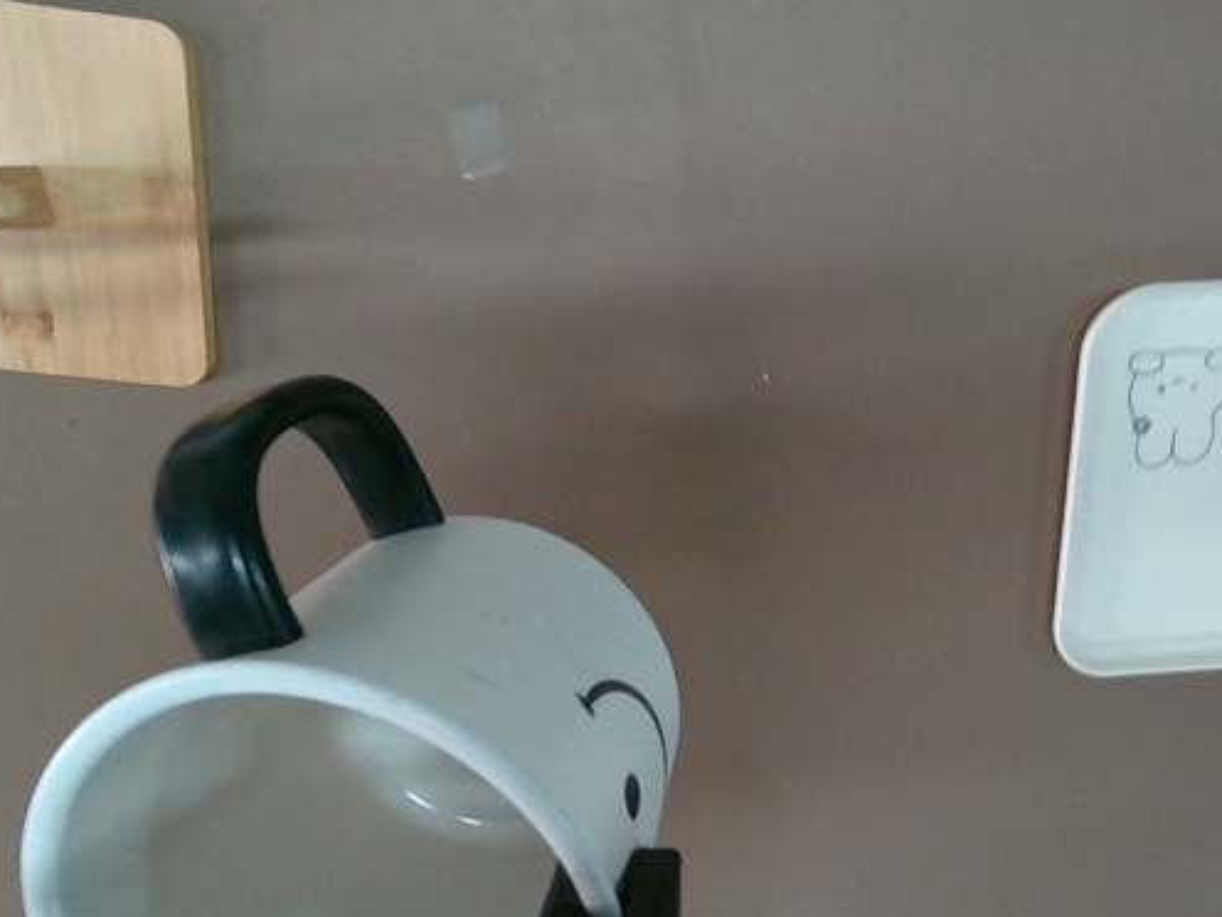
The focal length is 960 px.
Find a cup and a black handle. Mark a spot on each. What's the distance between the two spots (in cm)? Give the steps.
Cup: pixel (353, 797), depth: about 20.8 cm
Black handle: pixel (215, 555), depth: about 13.2 cm
Offset in the image plane: about 5.4 cm
Depth offset = 20.8 - 13.2 = 7.6 cm
Total distance = sqrt(offset in the image plane^2 + depth offset^2) = sqrt(5.4^2 + 7.6^2) = 9.3 cm
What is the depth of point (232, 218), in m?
0.443
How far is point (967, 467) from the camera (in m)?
0.504
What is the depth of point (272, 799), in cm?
18.7
